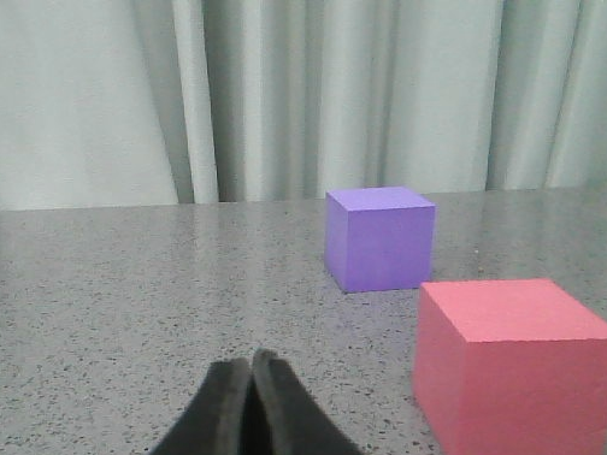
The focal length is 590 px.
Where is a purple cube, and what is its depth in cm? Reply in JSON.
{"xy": [379, 236], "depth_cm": 40.0}
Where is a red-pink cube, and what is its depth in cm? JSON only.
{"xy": [512, 370], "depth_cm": 22.4}
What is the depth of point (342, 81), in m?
0.629
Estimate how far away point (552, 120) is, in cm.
66.1
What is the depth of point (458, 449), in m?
0.237
